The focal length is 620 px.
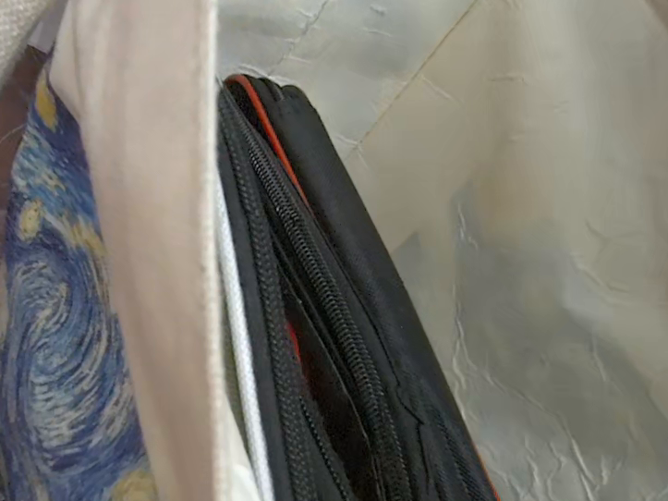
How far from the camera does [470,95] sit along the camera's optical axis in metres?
0.305

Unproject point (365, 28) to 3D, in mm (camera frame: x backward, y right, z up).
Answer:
(-293, 10, 87)

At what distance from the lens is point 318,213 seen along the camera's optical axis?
0.232m

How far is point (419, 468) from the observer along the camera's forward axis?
7.43 inches

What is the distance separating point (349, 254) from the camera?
0.226m

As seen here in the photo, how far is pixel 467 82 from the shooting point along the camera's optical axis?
0.306 meters

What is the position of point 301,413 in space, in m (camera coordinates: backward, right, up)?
(-0.168, -0.009, -0.042)

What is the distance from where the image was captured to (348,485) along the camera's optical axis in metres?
0.169

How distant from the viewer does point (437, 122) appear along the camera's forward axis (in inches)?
12.46

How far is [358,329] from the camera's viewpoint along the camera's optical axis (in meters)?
0.208

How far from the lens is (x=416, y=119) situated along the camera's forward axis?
12.73 inches
